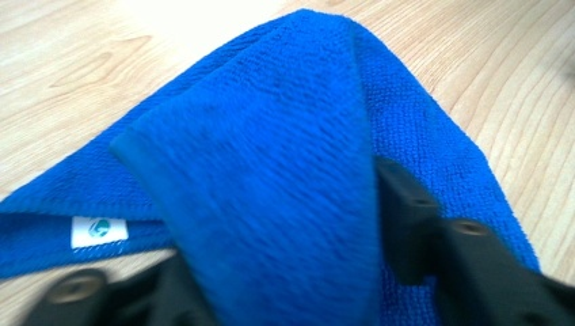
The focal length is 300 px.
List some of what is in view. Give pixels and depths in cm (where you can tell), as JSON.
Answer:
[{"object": "blue cloth", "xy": [271, 136]}, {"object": "small white label", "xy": [99, 230], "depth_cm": 9.8}]

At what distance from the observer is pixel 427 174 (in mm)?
98

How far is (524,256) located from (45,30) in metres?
0.27

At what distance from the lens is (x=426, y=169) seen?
0.325 ft

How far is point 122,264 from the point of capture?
0.10 metres

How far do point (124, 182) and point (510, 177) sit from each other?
164 millimetres

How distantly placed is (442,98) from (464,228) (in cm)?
11.4

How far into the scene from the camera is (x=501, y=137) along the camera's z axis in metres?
0.15

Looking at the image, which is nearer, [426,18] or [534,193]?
[534,193]

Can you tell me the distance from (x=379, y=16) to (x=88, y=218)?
0.647 feet

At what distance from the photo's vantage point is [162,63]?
0.557 ft

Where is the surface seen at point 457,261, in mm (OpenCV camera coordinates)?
(34, 20, 59)

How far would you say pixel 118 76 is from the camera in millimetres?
164

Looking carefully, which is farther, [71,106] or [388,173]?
[71,106]

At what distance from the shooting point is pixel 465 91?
163mm

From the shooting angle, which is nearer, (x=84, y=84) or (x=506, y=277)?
(x=506, y=277)

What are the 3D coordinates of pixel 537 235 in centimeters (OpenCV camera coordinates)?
(10.5, 3.1, 12.3)

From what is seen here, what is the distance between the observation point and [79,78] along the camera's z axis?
0.535ft
